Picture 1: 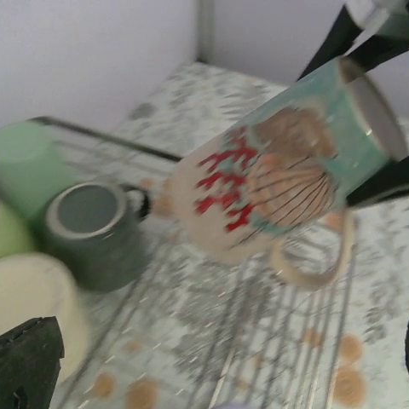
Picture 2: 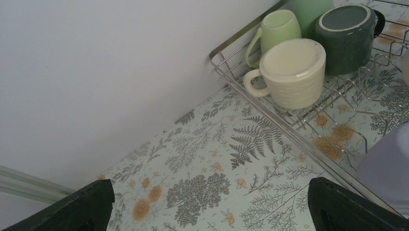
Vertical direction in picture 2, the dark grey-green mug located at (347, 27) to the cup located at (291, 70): down.
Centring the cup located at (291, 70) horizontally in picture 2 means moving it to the left.
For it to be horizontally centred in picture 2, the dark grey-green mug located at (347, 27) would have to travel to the left.
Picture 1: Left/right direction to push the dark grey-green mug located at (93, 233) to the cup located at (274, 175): right.
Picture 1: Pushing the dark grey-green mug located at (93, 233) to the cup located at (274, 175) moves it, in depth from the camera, closer
